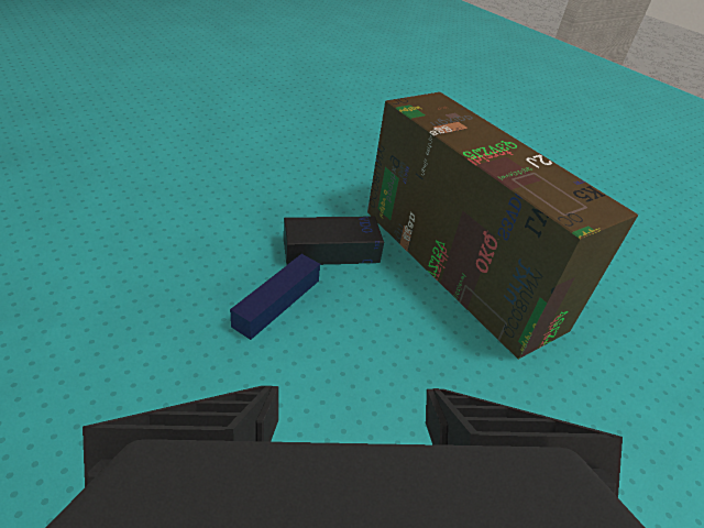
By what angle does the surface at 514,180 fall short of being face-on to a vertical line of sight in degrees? 0
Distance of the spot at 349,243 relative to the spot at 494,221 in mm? 114
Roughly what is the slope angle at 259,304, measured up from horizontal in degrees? 0
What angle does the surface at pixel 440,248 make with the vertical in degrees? 0
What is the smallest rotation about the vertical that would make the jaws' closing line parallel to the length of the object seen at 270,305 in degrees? 57
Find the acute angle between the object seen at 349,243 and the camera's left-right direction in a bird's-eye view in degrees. 10
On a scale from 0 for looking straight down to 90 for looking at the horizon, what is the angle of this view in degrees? 49
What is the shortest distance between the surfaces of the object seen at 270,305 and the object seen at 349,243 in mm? 6
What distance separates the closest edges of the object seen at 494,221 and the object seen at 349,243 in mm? 16
